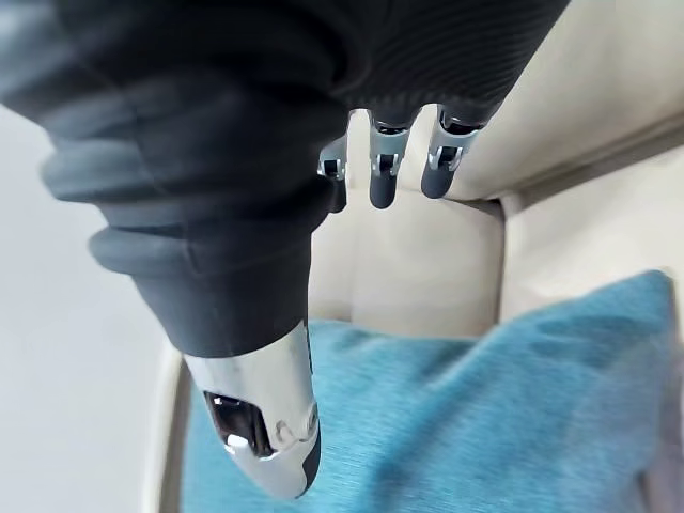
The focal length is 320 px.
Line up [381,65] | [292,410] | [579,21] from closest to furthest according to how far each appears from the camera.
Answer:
[381,65]
[292,410]
[579,21]

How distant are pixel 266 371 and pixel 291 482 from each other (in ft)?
0.143

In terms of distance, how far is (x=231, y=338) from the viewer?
0.067 m

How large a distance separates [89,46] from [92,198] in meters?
0.023

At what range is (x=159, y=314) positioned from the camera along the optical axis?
0.066 m

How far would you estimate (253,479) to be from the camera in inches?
3.62

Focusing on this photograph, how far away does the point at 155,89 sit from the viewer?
4.1cm

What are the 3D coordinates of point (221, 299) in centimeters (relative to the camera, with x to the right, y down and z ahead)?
(-2.2, 0.6, 6.3)

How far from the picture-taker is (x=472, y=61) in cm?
6.8

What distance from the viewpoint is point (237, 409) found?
7.7cm

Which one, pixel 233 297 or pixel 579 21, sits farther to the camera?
pixel 579 21

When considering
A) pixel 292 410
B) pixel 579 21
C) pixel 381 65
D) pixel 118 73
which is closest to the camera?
pixel 118 73

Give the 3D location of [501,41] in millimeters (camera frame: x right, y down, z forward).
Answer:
(34, -46, 64)

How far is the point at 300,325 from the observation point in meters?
0.076

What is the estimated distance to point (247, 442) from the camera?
0.083 meters

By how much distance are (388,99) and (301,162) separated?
33 mm

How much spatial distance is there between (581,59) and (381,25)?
225mm

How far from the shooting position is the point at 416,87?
0.233ft

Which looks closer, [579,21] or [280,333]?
[280,333]

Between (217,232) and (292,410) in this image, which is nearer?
(217,232)

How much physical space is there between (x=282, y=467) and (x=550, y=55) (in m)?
0.267

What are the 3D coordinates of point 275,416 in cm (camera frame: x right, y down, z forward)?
(-1.5, 3.7, 8.1)
